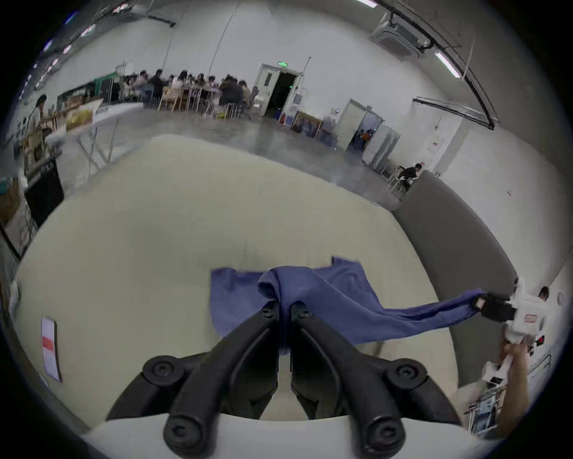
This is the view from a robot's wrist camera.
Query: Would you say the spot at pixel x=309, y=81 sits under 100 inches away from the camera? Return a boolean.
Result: false
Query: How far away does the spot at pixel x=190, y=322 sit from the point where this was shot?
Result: approximately 11.8 inches
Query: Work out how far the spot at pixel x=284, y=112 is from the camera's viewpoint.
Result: approximately 214.4 inches
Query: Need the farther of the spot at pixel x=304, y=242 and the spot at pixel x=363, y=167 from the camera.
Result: the spot at pixel x=363, y=167
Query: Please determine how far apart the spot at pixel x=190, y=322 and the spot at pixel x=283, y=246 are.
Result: approximately 14.5 inches
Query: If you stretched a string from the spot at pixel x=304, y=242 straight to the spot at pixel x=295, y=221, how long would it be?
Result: approximately 4.2 inches
